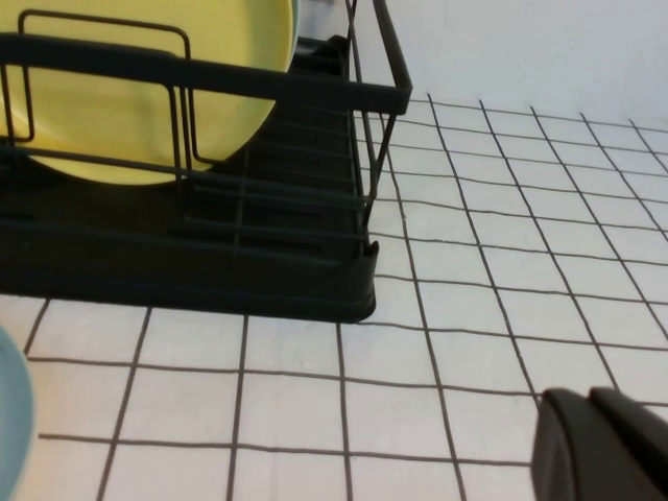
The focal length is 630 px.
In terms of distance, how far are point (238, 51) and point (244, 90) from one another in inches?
4.08

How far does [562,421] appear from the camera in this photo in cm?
10.0

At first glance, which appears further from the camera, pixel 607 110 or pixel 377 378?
pixel 607 110

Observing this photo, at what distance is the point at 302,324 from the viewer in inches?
14.32

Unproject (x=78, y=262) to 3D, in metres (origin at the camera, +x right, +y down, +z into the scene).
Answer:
(-0.134, 0.003, 0.345)

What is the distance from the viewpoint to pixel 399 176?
51.1 centimetres

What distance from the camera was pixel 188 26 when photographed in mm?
362

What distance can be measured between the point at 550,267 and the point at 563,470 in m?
0.379

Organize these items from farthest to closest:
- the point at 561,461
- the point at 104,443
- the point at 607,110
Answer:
the point at 607,110, the point at 104,443, the point at 561,461

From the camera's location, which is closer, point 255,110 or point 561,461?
point 561,461

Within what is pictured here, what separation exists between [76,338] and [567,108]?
1.813 feet

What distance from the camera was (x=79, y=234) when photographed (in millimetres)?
344

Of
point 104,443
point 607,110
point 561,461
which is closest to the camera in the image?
point 561,461

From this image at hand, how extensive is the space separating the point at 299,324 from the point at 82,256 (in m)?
0.125

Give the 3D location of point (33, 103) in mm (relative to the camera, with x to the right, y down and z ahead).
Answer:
(-170, -90, 370)

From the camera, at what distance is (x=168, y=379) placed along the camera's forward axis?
320mm

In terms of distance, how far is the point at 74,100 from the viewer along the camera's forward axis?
0.370 m

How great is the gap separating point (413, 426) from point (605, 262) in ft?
0.768

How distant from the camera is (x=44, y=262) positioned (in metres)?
0.342

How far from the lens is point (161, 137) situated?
382 millimetres

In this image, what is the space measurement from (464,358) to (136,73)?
0.233m

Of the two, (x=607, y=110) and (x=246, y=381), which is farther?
(x=607, y=110)

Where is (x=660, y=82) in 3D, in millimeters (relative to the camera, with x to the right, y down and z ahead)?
(346, -181, 658)
